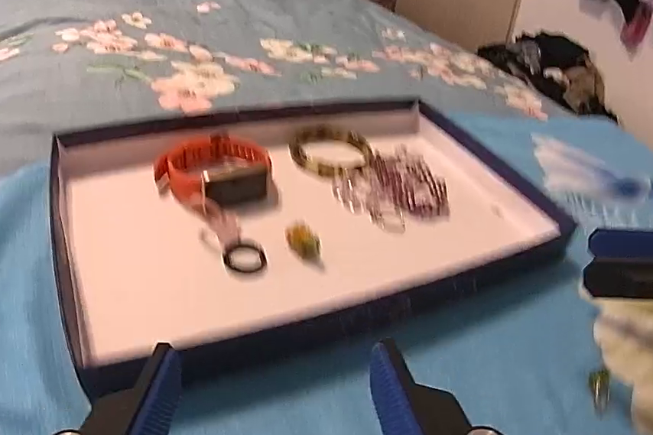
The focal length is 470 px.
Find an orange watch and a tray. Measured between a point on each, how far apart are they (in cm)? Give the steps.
Orange watch: at (249, 176), depth ≈ 27.5 cm
Tray: at (143, 279), depth ≈ 23.2 cm
Offset in the image plane ≈ 7.7 cm
Depth offset = 27.5 - 23.2 = 4.3 cm
Distance = sqrt(offset in the image plane^2 + depth offset^2) = sqrt(7.7^2 + 4.3^2) = 8.8 cm
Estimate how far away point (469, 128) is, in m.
0.413
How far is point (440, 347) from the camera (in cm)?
21.6
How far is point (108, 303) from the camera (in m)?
0.217
